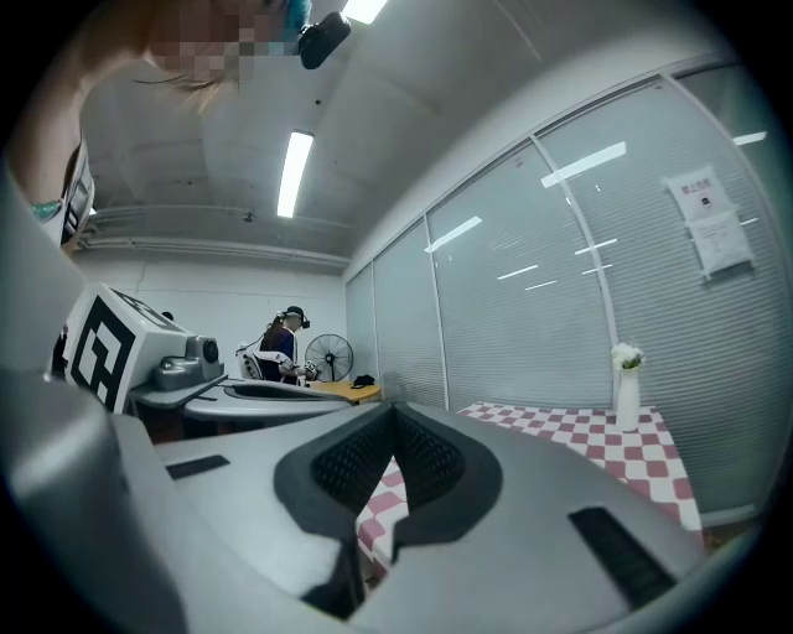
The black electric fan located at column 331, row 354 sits 288.7 centimetres from the camera.
